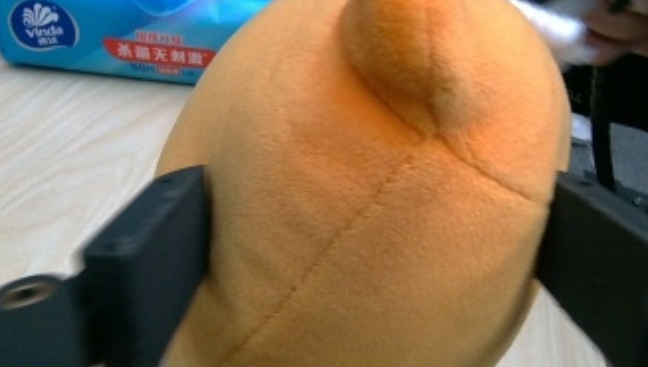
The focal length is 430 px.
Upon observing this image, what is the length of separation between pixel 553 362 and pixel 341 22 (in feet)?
0.547

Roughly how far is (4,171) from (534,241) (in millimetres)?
222

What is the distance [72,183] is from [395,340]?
181mm

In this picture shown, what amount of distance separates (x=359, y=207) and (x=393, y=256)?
0.010 metres

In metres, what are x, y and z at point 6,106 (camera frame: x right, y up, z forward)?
(-0.171, 0.042, 0.231)

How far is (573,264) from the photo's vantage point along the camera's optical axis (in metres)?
0.081

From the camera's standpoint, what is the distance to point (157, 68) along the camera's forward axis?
251mm

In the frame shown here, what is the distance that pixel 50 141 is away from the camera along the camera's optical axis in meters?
0.217

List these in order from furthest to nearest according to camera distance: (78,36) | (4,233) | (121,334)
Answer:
(78,36), (4,233), (121,334)

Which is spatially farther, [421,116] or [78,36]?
[78,36]

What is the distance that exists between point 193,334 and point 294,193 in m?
0.038

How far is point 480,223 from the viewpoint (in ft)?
0.246

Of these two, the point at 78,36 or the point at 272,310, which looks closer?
the point at 272,310

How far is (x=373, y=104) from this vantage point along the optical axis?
2.84 inches

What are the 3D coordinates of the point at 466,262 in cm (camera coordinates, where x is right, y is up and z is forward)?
(2.5, -1.4, 7.6)

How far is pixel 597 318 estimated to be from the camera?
0.076m

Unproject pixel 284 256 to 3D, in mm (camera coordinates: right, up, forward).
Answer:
(-7, -13, 76)

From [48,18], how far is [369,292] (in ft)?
0.802

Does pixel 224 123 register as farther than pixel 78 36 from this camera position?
No

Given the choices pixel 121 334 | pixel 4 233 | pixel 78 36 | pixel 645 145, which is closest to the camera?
pixel 121 334

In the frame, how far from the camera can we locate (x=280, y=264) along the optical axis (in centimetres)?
7.7

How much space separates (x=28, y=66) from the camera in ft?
0.843

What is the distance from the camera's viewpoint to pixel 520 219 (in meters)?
0.078
